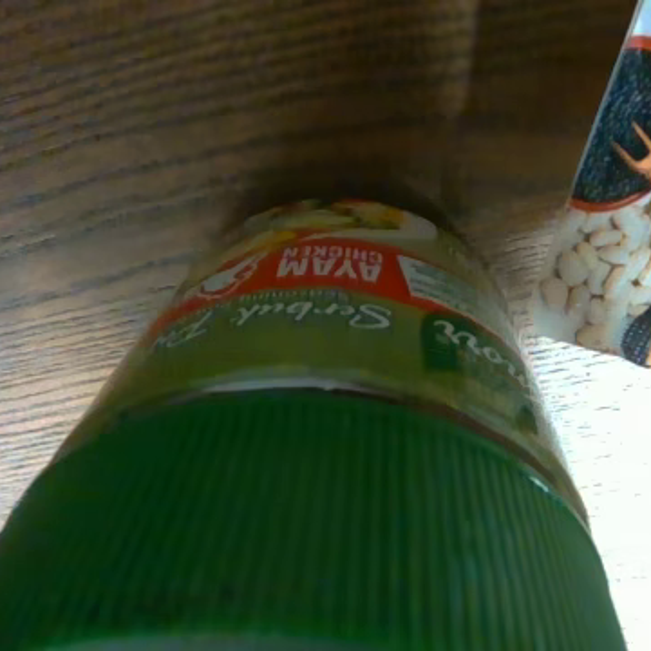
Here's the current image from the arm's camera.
Operator: How far are you from the green-lidded jar at (302, 494)? Measure from the fingertips. I need it in centimetres. Leave out the unit.
Robot: 5.6
